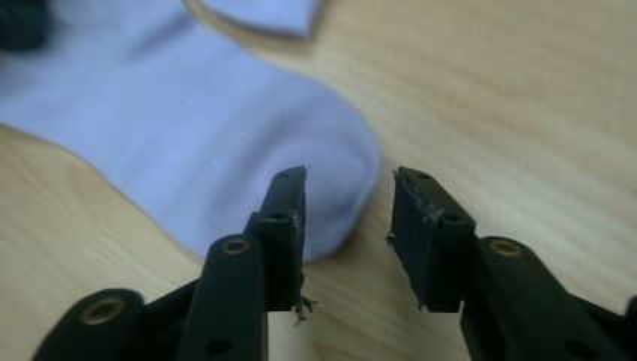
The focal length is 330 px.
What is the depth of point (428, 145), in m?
0.135
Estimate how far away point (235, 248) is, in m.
0.071
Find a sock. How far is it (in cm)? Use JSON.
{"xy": [188, 119], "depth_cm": 14.2}
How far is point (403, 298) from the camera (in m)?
0.119
